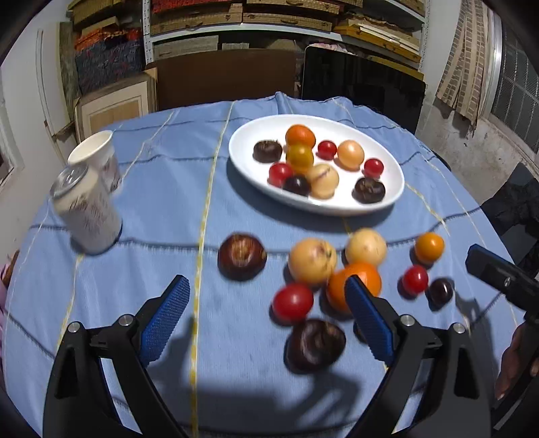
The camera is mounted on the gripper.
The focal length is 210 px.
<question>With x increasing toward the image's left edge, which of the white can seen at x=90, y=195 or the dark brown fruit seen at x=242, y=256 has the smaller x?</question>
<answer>the dark brown fruit</answer>
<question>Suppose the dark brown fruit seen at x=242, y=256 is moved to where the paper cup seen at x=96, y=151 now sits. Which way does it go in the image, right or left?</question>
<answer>left</answer>
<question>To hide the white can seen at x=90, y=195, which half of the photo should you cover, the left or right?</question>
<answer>left</answer>
